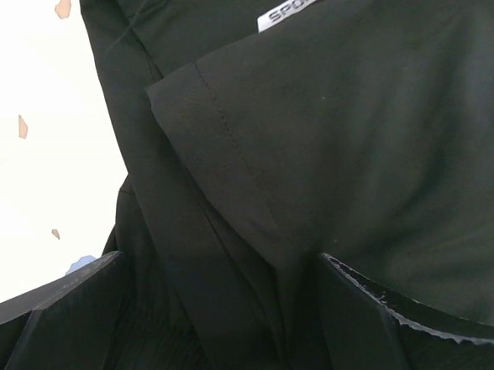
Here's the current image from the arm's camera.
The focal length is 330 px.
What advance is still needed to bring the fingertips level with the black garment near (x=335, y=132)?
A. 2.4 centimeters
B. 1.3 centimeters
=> A. 2.4 centimeters
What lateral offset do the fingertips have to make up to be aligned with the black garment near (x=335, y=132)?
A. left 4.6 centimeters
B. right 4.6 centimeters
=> B. right 4.6 centimeters
